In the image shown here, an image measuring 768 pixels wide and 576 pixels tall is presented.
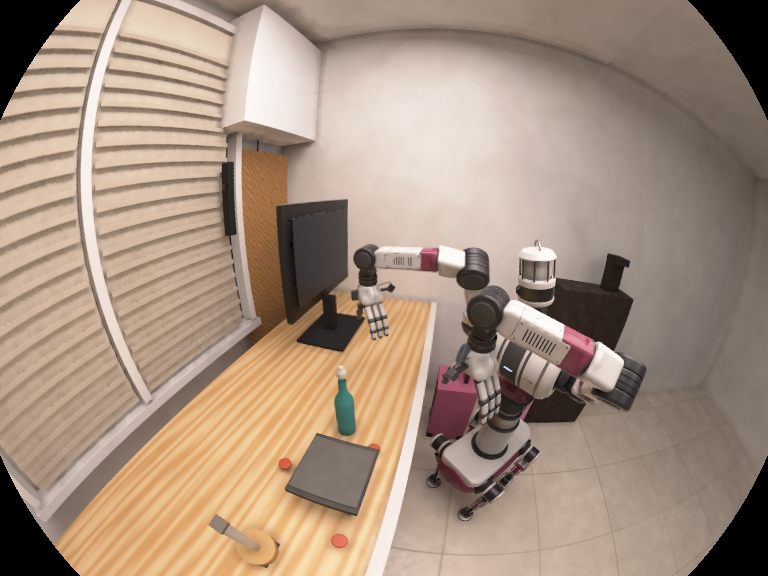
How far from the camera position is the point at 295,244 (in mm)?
998

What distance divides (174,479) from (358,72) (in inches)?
96.51

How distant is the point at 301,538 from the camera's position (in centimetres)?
40.8

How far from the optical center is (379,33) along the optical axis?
3.952 ft

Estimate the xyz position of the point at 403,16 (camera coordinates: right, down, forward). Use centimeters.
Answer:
(13.3, -184.9, 99.6)

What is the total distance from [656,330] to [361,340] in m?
2.778

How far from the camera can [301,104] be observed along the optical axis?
1346 millimetres

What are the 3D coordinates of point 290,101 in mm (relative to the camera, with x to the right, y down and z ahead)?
(-598, -1192, 1229)

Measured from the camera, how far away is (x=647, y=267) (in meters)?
1.282

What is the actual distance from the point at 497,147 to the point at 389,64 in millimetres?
977

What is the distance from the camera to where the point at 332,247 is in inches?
53.68

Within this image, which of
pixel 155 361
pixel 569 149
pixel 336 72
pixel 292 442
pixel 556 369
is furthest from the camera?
pixel 336 72

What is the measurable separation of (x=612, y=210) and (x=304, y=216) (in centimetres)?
207.0

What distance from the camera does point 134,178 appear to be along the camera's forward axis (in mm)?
590

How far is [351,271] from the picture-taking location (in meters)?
1.943

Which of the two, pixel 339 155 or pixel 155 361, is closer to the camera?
pixel 155 361

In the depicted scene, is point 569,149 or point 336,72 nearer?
point 569,149

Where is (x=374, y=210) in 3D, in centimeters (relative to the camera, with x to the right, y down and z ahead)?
(-6.7, -55.0, 173.3)

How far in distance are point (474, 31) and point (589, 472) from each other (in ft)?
10.996

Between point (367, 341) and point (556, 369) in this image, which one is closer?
point (556, 369)

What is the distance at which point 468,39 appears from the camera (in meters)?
1.095

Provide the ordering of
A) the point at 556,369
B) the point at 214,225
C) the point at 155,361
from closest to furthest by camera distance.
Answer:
the point at 556,369 → the point at 155,361 → the point at 214,225

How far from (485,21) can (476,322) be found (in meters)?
1.989
